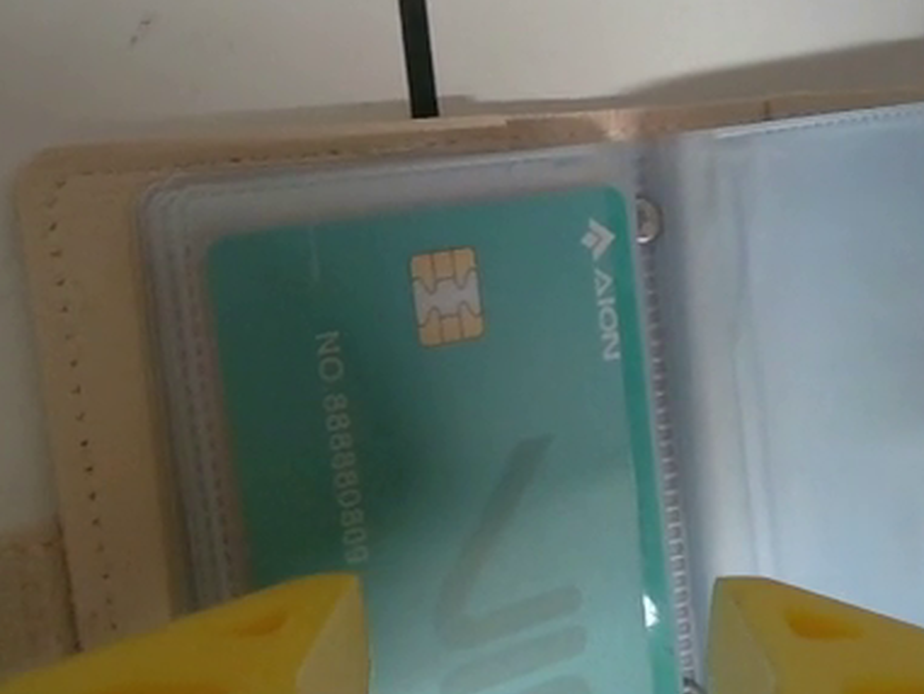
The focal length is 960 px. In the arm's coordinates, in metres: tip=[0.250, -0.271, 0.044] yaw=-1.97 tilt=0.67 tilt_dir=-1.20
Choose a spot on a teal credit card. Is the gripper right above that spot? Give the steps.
Teal credit card: at (435, 367)
Going straight down, the gripper lands at: (449, 562)
Error right in the image ≈ -0.002 m
Error up in the image ≈ 0.023 m
Image right, in the arm's axes = (cos(yaw), sin(yaw)) = (cos(-1.97), sin(-1.97)) = (-0.389, -0.921)
Image up, in the arm's axes = (-sin(yaw), cos(yaw)) = (0.921, -0.389)
Move = error right × image right + error up × image up = -0.002 × (-0.389, -0.921) + 0.023 × (0.921, -0.389) = (0.022, -0.007) m
New position = tip + move = (0.250, -0.271) + (0.022, -0.007) = (0.272, -0.278) m
Length of the move = √(0.022² + (-0.007)²) = 0.023 m
Lined up (within 0.02 m)? 0.023 ≥ 0.02, so no
